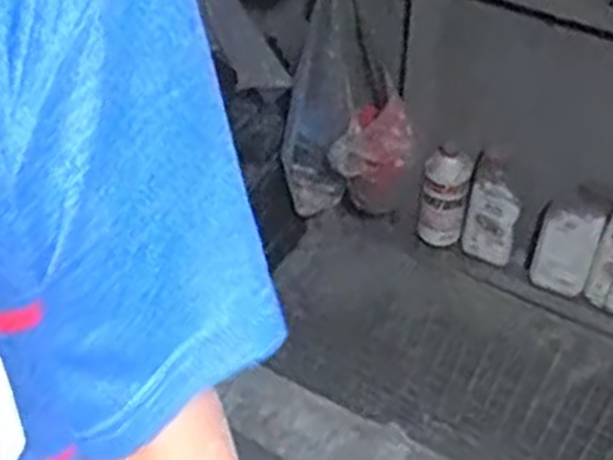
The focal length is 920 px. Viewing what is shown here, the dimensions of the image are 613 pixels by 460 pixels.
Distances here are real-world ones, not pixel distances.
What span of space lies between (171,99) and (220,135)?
2.5 cm

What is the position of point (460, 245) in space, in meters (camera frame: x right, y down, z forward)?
(0.266, 0.026, 1.596)

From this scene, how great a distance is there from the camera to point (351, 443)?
143.4 centimetres

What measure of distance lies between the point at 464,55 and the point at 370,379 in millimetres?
542

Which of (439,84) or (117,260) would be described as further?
(439,84)

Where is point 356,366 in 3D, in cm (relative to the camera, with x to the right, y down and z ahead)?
(8.3, 22.7, 153.4)

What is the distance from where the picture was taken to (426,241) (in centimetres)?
162.4

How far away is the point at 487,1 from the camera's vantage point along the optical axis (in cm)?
133.2

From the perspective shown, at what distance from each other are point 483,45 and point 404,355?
0.527 meters

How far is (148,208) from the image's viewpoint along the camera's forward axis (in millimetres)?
275

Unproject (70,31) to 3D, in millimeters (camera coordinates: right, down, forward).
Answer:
(-56, -47, 217)

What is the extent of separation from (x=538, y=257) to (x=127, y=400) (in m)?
1.306

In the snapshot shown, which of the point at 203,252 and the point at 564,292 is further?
the point at 564,292

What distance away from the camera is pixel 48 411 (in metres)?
0.274

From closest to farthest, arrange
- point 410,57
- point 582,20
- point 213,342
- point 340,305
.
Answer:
point 213,342 < point 582,20 < point 410,57 < point 340,305

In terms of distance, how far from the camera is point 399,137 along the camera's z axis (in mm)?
1367

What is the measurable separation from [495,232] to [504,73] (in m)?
0.286

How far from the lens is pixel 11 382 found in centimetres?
25.4

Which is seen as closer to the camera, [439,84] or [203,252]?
[203,252]

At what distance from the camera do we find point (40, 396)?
0.878ft

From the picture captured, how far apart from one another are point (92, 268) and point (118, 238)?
0.012 m

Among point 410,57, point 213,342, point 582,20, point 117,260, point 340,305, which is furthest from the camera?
point 340,305

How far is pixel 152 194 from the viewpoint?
0.274 meters
